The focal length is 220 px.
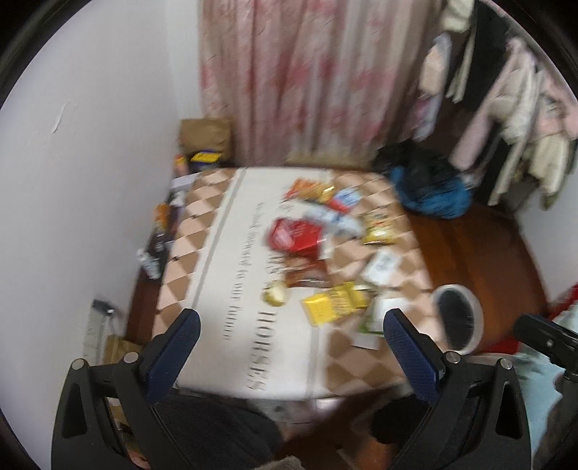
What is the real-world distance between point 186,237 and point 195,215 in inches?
2.62

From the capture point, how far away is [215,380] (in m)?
0.298

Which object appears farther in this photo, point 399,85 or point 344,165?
point 344,165

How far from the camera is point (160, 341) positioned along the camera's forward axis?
7.8cm

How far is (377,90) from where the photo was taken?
0.939 m

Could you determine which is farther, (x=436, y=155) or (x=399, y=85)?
(x=436, y=155)

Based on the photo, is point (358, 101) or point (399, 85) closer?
point (399, 85)

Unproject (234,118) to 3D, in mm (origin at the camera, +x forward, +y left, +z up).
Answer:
(931, 273, 623)

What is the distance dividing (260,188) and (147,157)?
64.3cm

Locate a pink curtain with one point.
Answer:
[311,80]

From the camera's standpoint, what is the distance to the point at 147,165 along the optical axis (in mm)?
788

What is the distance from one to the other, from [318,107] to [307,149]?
0.310 meters

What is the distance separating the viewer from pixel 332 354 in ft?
1.116

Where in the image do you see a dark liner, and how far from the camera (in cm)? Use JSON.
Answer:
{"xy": [461, 318], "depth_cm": 61.4}

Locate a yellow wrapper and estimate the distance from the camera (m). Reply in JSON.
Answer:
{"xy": [334, 304], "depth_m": 0.385}

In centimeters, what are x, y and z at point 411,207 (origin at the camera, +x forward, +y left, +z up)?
(111.8, -68.7, 21.8)

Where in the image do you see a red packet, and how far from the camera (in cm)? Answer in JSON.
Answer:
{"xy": [294, 235], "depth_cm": 42.0}

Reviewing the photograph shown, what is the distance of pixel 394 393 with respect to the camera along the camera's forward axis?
0.583m

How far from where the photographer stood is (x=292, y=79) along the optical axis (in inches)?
31.77

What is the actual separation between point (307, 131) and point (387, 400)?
1.424m

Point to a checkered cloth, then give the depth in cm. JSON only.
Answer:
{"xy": [224, 275], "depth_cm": 41.3}

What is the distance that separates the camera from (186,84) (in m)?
0.847
